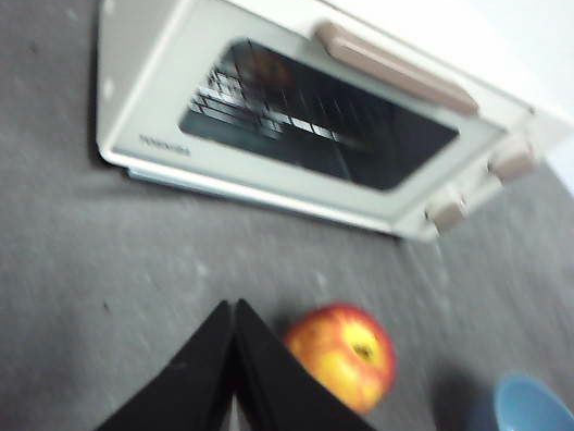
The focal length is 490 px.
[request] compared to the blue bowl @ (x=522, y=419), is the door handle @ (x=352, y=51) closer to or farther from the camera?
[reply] Closer
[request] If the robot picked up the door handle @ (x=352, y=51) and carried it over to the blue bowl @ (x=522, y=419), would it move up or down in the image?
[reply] Down
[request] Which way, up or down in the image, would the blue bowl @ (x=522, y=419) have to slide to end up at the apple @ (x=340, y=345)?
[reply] Up
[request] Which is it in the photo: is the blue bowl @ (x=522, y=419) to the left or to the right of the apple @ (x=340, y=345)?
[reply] Right
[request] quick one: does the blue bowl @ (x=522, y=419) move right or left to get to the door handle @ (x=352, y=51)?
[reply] Left
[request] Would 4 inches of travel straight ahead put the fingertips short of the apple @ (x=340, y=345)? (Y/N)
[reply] Y
